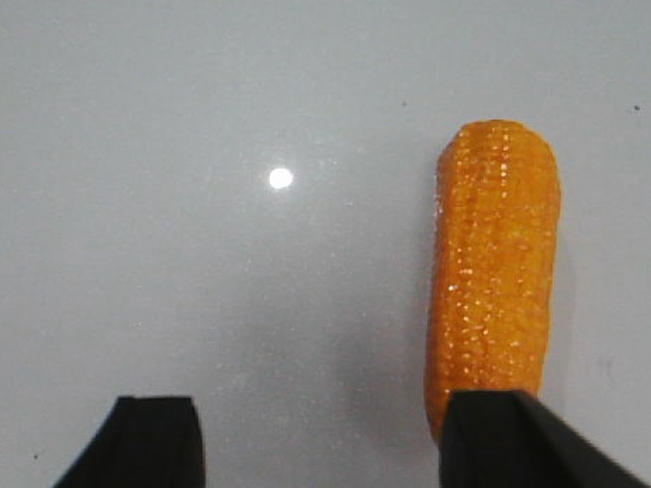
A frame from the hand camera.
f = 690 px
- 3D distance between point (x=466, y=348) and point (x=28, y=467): 17.5 cm
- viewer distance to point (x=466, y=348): 23.0 cm
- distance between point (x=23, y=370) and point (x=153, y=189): 9.6 cm
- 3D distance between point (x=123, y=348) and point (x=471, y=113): 18.4 cm
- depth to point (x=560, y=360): 26.4 cm
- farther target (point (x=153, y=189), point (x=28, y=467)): point (x=153, y=189)
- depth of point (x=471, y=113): 31.6 cm
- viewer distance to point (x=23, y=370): 28.4 cm
